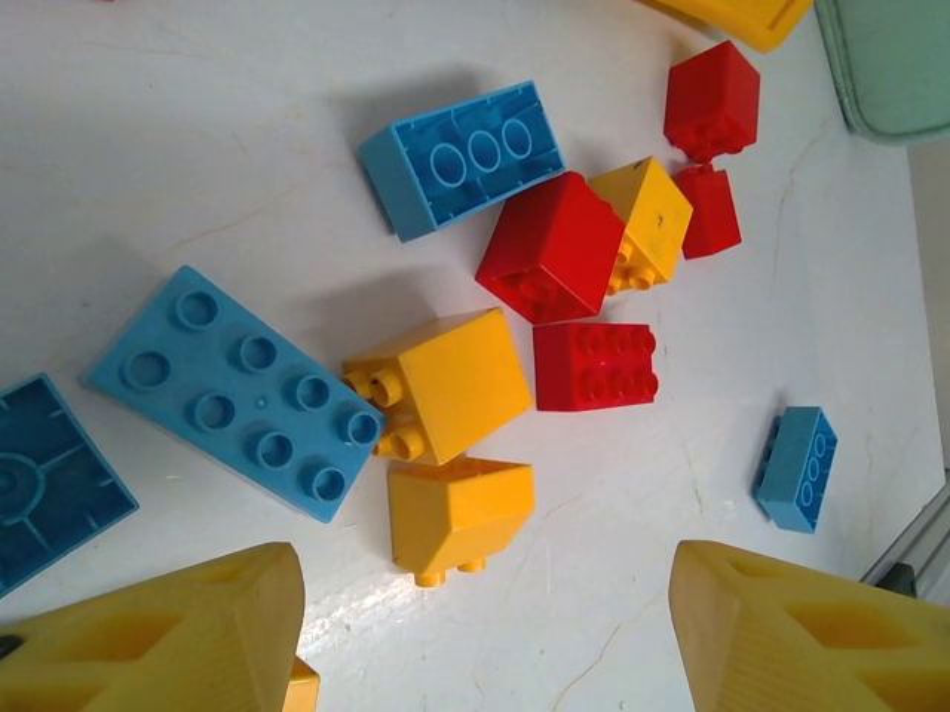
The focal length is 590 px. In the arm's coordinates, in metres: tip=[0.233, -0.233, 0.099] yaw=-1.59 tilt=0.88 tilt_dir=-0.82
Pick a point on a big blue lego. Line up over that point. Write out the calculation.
Big blue lego: pixel (61, 493)
Spot straight below the gripper: (311, 523)
Offset right in the image ≈ -0.051 m
Offset up in the image ≈ 0.011 m
Image right, in the arm's axes = (cos(yaw), sin(yaw)) = (cos(-1.59), sin(-1.59)) = (-0.019, -1.000)
Image up, in the arm's axes = (-sin(yaw), cos(yaw)) = (1.000, -0.019)
Move = offset right × image right + offset up × image up = -0.051 × (-0.019, -1.000) + 0.011 × (1.000, -0.019) = (0.012, 0.051) m
Target = tip + move = (0.233, -0.233) + (0.012, 0.051) = (0.245, -0.182) m
Distance to move = √(0.012² + 0.051²) = 0.052 m
Already lined up (within 0.02 m)? 0.052 ≥ 0.02, so no
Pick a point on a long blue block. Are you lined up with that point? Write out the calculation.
Long blue block: pixel (196, 364)
Spot straight below the gripper: (311, 523)
Offset right in the image ≈ -0.029 m
Offset up in the image ≈ 0.037 m
Image right, in the arm's axes = (cos(yaw), sin(yaw)) = (cos(-1.59), sin(-1.59)) = (-0.019, -1.000)
Image up, in the arm's axes = (-sin(yaw), cos(yaw)) = (1.000, -0.019)
Move = offset right × image right + offset up × image up = -0.029 × (-0.019, -1.000) + 0.037 × (1.000, -0.019) = (0.038, 0.028) m
Target = tip + move = (0.233, -0.233) + (0.038, 0.028) = (0.271, -0.205) m
Distance to move = √(0.038² + 0.028²) = 0.047 m
Lined up (within 0.02 m)? 0.047 ≥ 0.02, so no
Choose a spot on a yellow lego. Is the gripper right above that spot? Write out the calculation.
Yellow lego: pixel (447, 381)
Spot straight below the gripper: (311, 523)
Offset right in the image ≈ 0.030 m
Offset up in the image ≈ 0.035 m
Image right, in the arm's axes = (cos(yaw), sin(yaw)) = (cos(-1.59), sin(-1.59)) = (-0.019, -1.000)
Image up, in the arm's axes = (-sin(yaw), cos(yaw)) = (1.000, -0.019)
Move = offset right × image right + offset up × image up = 0.030 × (-0.019, -1.000) + 0.035 × (1.000, -0.019) = (0.034, -0.031) m
Target = tip + move = (0.233, -0.233) + (0.034, -0.031) = (0.267, -0.264) m
Distance to move = √(0.034² + (-0.031)²) = 0.046 m
Lined up (within 0.02 m)? 0.046 ≥ 0.02, so no
